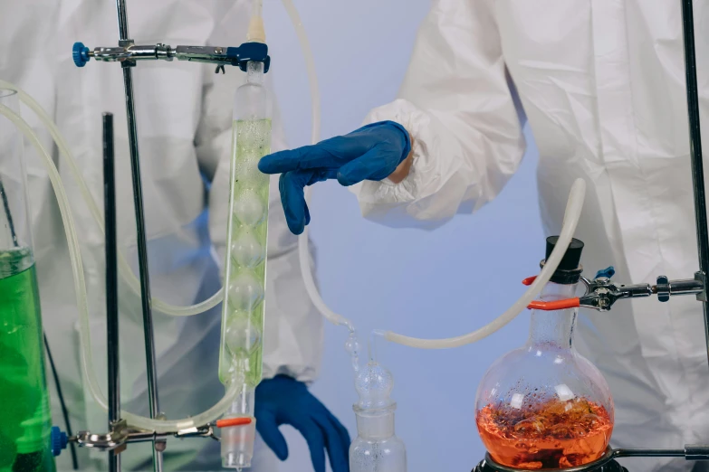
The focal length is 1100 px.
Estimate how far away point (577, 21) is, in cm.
146.6
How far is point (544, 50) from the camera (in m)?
1.475
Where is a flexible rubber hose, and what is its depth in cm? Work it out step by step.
Pixel: (530, 291)
Edge pixels: (417, 347), (584, 197)
Apparent size = √((584 − 417)² + (347 − 197)²) = 224 px
Actual size ≈ 21.6 cm
Depth = focal length × actual size / apparent size = 1100 × 21.6 / 224 = 106.1 cm
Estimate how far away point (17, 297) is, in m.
1.101
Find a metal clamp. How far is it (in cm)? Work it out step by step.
Pixel: (177, 52)
Edge pixels: (72, 52), (270, 58)
Apparent size = √((270 − 72)² + (58 − 52)²) = 198 px
Actual size ≈ 20.2 cm
Depth = focal length × actual size / apparent size = 1100 × 20.2 / 198 = 112.2 cm
